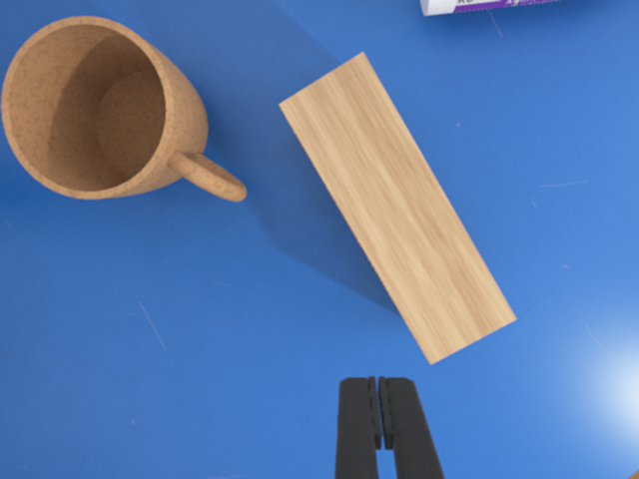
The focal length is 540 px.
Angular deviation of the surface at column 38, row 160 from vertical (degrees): 1
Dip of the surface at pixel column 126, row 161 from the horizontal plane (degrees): 0
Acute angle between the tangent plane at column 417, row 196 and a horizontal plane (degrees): 0
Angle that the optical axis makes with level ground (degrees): 82
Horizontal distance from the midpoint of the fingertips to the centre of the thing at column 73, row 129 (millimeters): 168
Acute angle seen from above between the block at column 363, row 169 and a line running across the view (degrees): 59
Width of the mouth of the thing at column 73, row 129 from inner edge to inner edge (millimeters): 84
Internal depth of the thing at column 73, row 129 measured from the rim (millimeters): 79
